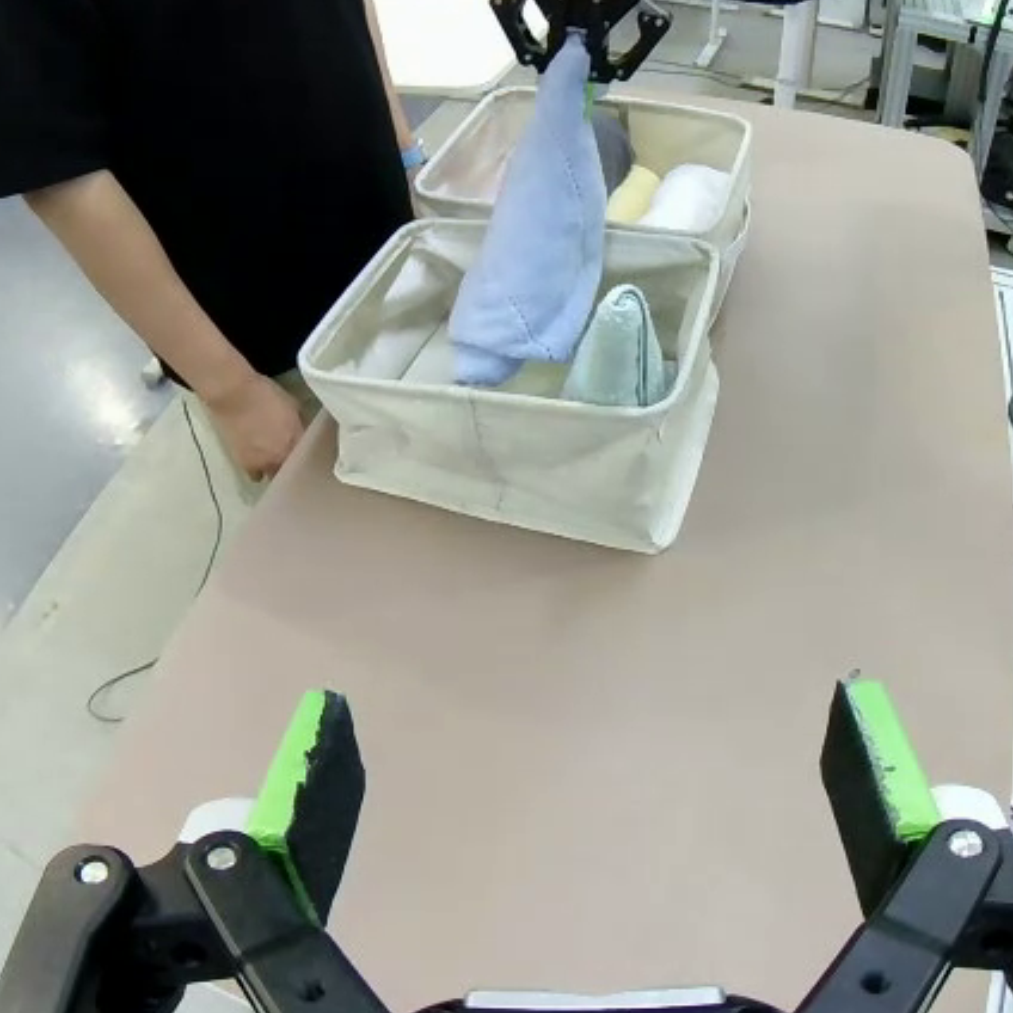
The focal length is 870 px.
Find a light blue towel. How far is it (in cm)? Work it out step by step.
Location: (522, 307)
Edges: (497, 199), (600, 239)
Apparent span = √((600 - 497)² + (239 - 199)²) = 110 px
Physical span ≈ 7.8 cm
Depth = focal length · physical span / apparent span = 870 · 7.8 / 110 = 61.7 cm
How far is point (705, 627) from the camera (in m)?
0.588
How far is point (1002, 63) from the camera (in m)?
1.973
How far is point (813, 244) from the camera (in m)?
0.890
